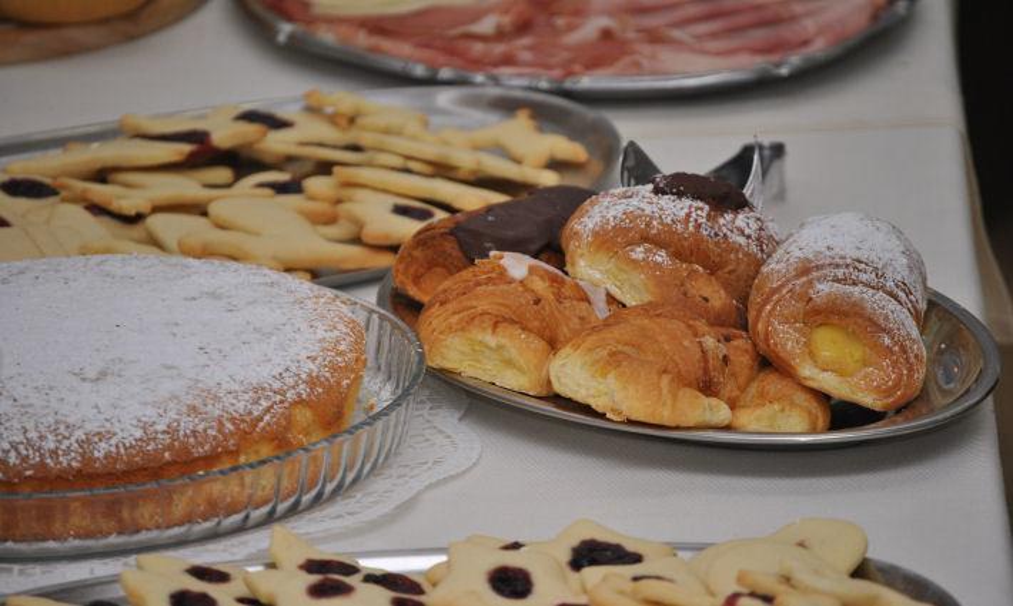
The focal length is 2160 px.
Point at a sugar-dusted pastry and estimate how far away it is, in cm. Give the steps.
Position in the image: (671, 244)
Edges: (562, 235), (771, 253)
Size in the image = sqrt((771 - 562)**2 + (253 - 235)**2) = 210 px
True size ~ 11.9 cm
Distance from the camera = focal length * true size / size in the image = 2160 * 11.9 / 210 = 122.4 cm
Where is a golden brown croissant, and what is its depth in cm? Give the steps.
Position in the image: (657, 368)
Edges: (550, 364), (756, 371)
Size in the image = sqrt((756 - 550)**2 + (371 - 364)**2) = 206 px
True size ~ 11.0 cm
Distance from the camera = focal length * true size / size in the image = 2160 * 11.0 / 206 = 115.3 cm
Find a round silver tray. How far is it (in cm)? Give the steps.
Position in the image: (929, 411)
Edges: (433, 372), (993, 385)
Size in the image = sqrt((993 - 433)**2 + (385 - 372)**2) = 560 px
True size ~ 30.9 cm
Distance from the camera = focal length * true size / size in the image = 2160 * 30.9 / 560 = 119.2 cm
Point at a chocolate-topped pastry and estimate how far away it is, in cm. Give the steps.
Position in the image: (487, 237)
Edges: (394, 273), (594, 194)
Size in the image = sqrt((594 - 394)**2 + (273 - 194)**2) = 215 px
True size ~ 12.8 cm
Distance from the camera = focal length * true size / size in the image = 2160 * 12.8 / 215 = 128.6 cm
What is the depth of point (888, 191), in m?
1.558
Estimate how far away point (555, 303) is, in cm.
120.8
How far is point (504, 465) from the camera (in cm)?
117.0
